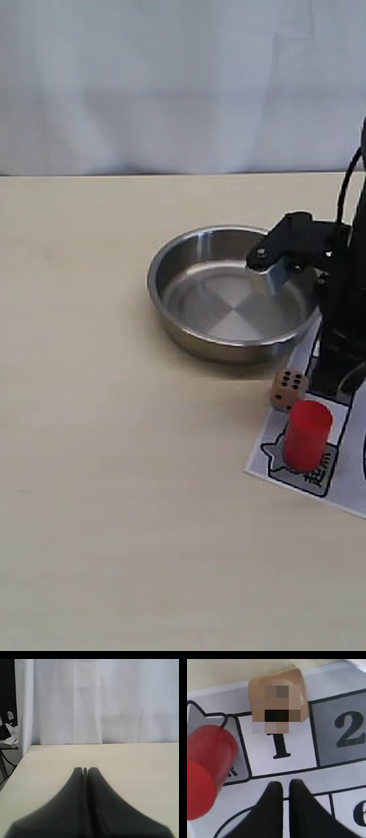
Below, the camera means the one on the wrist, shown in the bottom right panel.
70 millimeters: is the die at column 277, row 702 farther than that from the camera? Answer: Yes
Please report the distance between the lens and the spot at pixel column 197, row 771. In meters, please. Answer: About 0.115 meters
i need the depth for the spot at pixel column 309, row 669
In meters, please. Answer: About 0.149 meters
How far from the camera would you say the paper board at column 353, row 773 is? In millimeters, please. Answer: About 174 millimeters
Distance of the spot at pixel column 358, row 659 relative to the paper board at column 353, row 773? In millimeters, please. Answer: About 90 millimeters
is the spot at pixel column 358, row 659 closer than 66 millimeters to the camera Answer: No
